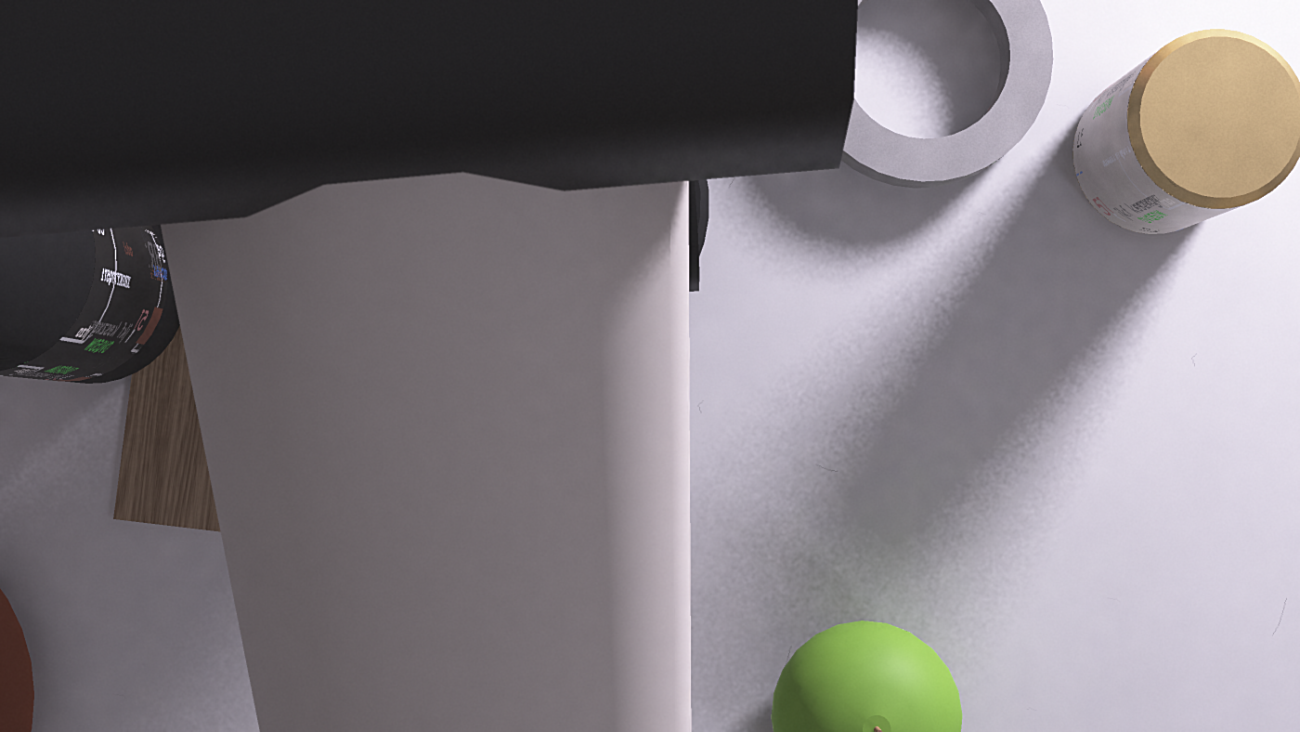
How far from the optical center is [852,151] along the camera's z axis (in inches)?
35.00

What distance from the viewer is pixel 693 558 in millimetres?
906

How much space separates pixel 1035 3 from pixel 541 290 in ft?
2.215

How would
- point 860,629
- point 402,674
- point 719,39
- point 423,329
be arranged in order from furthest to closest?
1. point 860,629
2. point 402,674
3. point 423,329
4. point 719,39

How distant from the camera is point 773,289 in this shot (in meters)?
0.911

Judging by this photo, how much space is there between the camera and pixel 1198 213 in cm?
82.4

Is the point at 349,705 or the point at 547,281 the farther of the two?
the point at 349,705

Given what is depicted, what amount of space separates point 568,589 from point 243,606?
0.055 m

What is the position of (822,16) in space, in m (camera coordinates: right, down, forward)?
(0.019, -0.040, 0.224)

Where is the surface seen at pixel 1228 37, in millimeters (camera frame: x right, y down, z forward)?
(236, -134, 805)

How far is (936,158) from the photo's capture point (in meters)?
0.889

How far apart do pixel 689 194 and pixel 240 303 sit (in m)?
0.482

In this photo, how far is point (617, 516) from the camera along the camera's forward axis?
29.4 cm

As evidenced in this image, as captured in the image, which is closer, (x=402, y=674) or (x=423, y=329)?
(x=423, y=329)

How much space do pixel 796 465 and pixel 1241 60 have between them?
0.264 m

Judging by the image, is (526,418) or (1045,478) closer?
(526,418)

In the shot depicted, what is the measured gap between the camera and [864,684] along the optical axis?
32.74 inches

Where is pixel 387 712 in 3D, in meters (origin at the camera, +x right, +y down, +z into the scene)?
(-0.040, 0.053, 0.303)

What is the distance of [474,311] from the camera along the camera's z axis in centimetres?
25.8

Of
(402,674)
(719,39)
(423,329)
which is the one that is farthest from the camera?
(402,674)

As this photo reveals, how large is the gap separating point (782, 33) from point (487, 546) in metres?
0.094

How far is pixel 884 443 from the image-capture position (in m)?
0.908

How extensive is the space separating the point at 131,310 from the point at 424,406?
58.1cm
